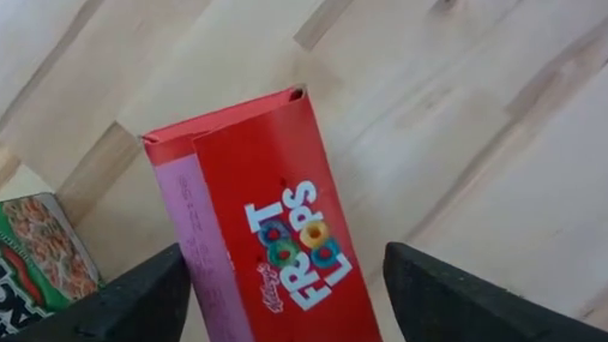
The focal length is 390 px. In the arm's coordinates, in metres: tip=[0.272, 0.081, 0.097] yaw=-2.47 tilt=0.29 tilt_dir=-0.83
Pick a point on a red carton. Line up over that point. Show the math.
Red carton: pixel (269, 276)
Where the gripper would land: (289, 258)
Gap right in the image ~ -0.006 m
Gap up in the image ~ -0.001 m
Image right, in the arm's axes = (cos(yaw), sin(yaw)) = (cos(-2.47), sin(-2.47)) = (-0.783, -0.622)
Image up, in the arm's axes = (-sin(yaw), cos(yaw)) = (0.622, -0.783)
Move = gap right * image right + gap up * image up = -0.006 * (-0.783, -0.622) + (-0.001) * (0.622, -0.783) = (0.004, 0.005) m
Target = tip + move = (0.272, 0.081) + (0.004, 0.005) = (0.276, 0.086) m
Length of the move = sqrt(0.004**2 + 0.005**2) = 0.006 m
Lined up before moving (within 0.02 m)? 0.006 < 0.02, so yes
